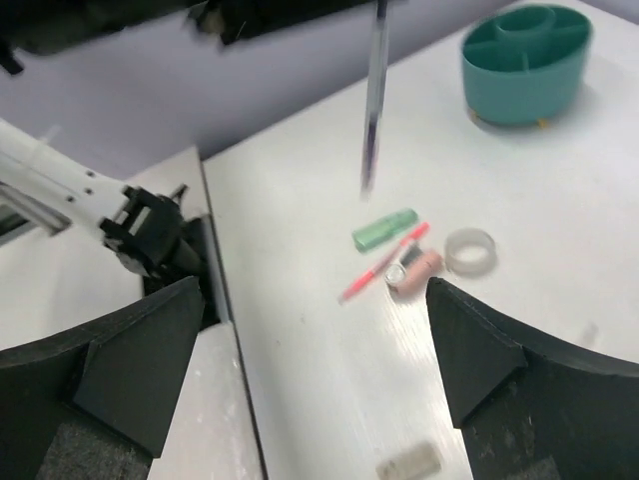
[request] Left of the end effector or right of it, where's the pen at (357, 285)?
[reply] right
